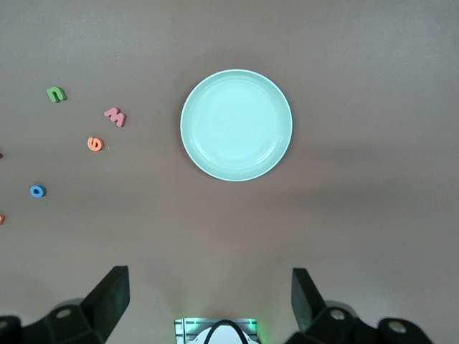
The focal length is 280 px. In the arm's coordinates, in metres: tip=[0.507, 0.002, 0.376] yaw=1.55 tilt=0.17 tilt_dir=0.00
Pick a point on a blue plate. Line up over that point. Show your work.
Blue plate: pixel (237, 121)
Where the gripper would land: (222, 147)
Error right in the image ≈ 0.028 m
Error up in the image ≈ 0.050 m
Image right, in the arm's axes = (cos(yaw), sin(yaw)) = (cos(1.55), sin(1.55)) = (0.021, 1.000)
Image up, in the arm's axes = (-sin(yaw), cos(yaw)) = (-1.000, 0.021)
Move = error right × image right + error up × image up = 0.028 × (0.021, 1.000) + 0.050 × (-1.000, 0.021) = (-0.049, 0.029) m
Goal = tip + move = (0.507, 0.002) + (-0.049, 0.029) = (0.458, 0.031) m
Length of the move = √((-0.049)² + 0.029²) = 0.057 m
Lined up before the move (within 0.02 m)? 0.057 ≥ 0.02, so no
